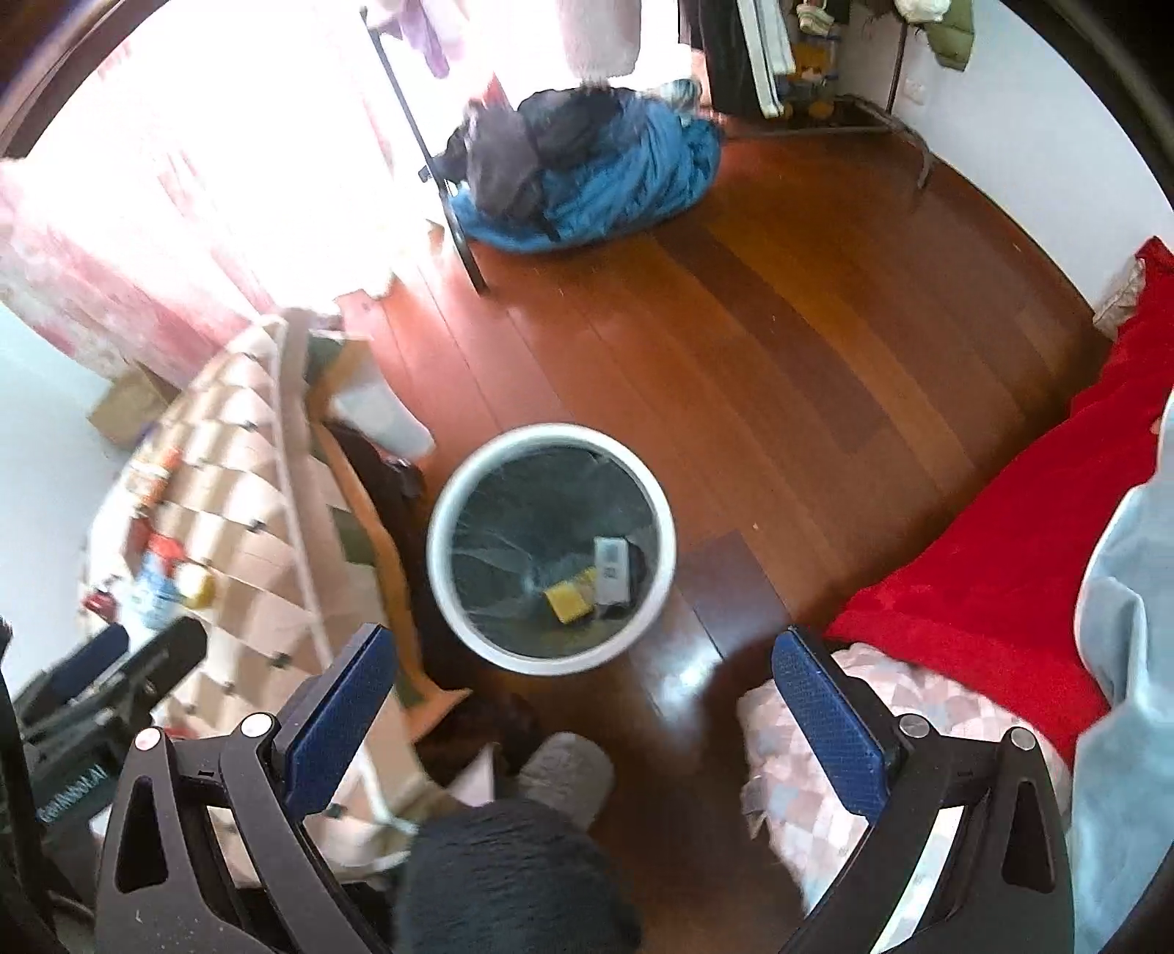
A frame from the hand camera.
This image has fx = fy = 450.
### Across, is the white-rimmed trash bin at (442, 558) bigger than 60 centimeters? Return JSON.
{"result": false}

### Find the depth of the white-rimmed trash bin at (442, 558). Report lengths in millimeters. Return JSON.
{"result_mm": 452}

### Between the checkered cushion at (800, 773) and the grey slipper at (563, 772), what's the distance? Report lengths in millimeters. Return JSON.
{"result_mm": 393}

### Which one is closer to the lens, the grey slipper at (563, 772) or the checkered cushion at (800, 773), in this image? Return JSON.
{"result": "checkered cushion"}

